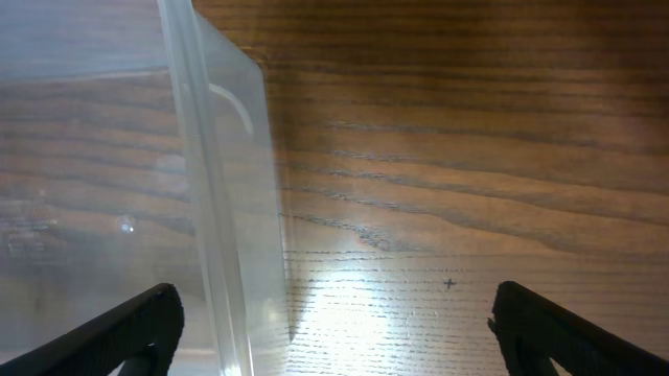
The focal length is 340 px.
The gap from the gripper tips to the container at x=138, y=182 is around 144 millimeters.
